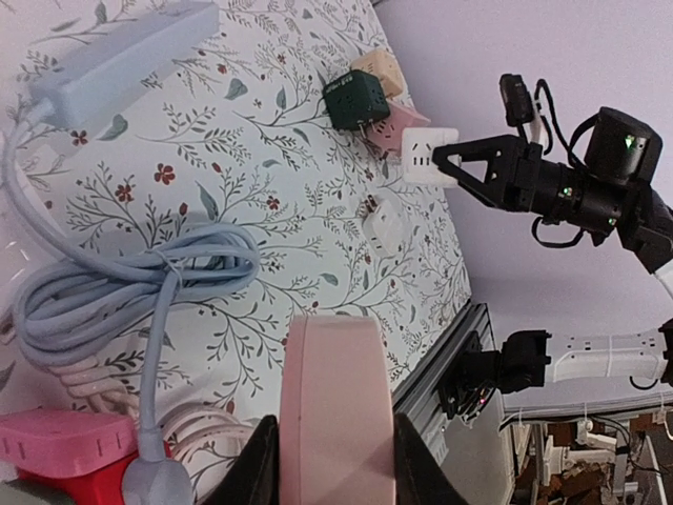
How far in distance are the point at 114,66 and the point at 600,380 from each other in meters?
0.924

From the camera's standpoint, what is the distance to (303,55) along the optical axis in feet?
1.322

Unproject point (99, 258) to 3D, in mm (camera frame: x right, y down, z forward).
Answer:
(-115, 5, 151)

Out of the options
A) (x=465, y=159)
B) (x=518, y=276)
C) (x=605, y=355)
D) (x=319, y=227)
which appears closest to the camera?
(x=465, y=159)

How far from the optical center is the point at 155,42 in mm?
193

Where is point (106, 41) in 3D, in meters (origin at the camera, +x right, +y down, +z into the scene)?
(-0.153, -0.139, 0.181)

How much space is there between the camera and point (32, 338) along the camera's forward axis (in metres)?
0.120

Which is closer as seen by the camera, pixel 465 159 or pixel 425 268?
pixel 465 159

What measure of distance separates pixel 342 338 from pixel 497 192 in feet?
0.845

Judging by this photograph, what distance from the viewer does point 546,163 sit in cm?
30.2

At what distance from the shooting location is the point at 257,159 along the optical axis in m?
0.310

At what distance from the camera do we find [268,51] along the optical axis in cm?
35.3

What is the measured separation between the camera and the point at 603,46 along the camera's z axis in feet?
1.521

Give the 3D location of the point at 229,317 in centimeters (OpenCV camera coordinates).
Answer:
(-7.7, 5.2, 25.5)

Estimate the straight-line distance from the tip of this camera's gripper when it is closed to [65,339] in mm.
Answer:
132

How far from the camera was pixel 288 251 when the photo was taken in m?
0.317

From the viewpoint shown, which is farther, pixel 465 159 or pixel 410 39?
pixel 410 39

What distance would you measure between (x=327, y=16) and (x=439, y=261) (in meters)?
0.433

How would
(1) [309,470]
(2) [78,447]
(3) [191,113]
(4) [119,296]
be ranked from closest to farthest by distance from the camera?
(1) [309,470], (2) [78,447], (4) [119,296], (3) [191,113]

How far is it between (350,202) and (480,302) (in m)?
0.479

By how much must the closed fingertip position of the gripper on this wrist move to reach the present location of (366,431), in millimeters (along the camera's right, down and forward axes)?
(8, -8, -14)

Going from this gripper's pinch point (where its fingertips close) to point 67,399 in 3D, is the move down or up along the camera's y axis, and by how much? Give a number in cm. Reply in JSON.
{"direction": "down", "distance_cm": 3.4}

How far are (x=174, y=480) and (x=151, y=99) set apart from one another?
25.2 centimetres

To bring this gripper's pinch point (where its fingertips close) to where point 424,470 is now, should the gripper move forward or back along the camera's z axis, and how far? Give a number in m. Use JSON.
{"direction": "back", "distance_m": 0.028}

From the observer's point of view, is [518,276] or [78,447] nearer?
[78,447]

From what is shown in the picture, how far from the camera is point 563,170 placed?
0.296 m
